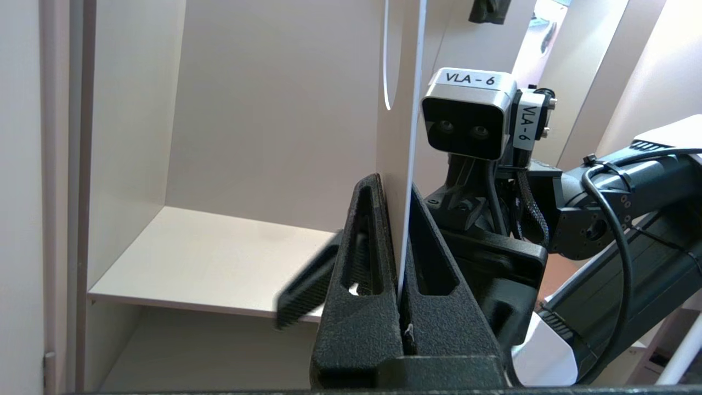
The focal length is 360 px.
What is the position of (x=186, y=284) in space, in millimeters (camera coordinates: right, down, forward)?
(-388, 200, 853)

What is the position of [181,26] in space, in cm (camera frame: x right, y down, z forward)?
(-49.0, -50.7, 104.9)

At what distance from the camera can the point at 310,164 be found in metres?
1.24

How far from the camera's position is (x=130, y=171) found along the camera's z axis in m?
0.85

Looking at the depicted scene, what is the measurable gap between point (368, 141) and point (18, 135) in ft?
2.98

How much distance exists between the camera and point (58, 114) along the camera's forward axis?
56.3 centimetres

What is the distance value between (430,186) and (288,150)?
484mm

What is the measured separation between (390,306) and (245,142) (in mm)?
1174

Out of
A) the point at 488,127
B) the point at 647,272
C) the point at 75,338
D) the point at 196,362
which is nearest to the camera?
the point at 488,127

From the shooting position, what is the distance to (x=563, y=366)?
31.2 centimetres

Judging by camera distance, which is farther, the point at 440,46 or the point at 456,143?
the point at 440,46

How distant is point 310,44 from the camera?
111.1cm

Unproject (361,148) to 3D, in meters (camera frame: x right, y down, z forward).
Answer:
(0.038, -0.178, 1.243)

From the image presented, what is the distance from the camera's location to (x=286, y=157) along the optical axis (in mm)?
1219

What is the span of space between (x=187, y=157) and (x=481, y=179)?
3.695 ft

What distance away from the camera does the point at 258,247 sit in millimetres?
1121

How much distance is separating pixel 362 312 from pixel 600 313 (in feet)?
1.12

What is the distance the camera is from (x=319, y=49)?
1.12 m

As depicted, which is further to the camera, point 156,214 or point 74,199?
point 156,214

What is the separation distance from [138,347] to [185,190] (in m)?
0.49

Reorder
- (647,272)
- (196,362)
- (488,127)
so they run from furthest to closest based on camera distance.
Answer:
(196,362) > (647,272) > (488,127)

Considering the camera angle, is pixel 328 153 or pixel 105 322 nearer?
pixel 105 322

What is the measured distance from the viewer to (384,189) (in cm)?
12.3
